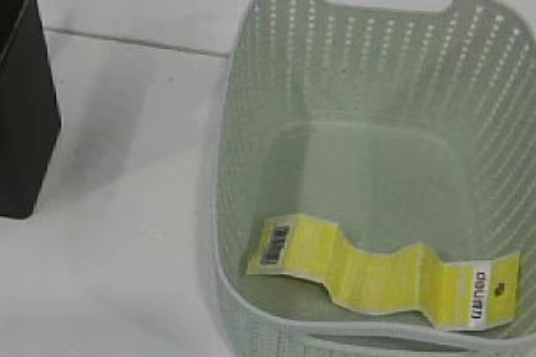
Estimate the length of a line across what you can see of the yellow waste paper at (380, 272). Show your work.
True size ≈ 12.9 cm
Opposite edges: (258, 250), (516, 297)
Size in pixels = √((516 - 258)² + (297 - 250)²) = 262 px
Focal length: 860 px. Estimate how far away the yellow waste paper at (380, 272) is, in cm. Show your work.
Distance from the camera = focal length × true size / size in pixels = 860 × 12.9 / 262 = 42.3 cm
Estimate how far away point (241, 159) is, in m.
0.455
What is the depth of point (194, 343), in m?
0.429
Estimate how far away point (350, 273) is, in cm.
44.7
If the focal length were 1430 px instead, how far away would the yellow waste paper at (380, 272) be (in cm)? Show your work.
Distance from the camera = focal length × true size / size in pixels = 1430 × 12.9 / 262 = 70.4 cm
